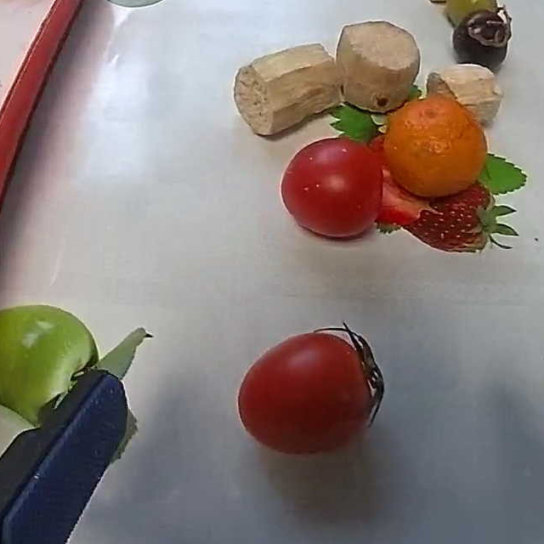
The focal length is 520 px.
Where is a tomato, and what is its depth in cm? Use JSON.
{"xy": [331, 178], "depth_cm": 15.9}
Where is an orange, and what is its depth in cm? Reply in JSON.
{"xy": [436, 140], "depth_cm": 17.0}
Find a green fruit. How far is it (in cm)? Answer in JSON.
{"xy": [25, 355], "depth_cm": 13.9}
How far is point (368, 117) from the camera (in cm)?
21.1
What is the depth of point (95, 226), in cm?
16.7
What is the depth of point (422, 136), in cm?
17.1
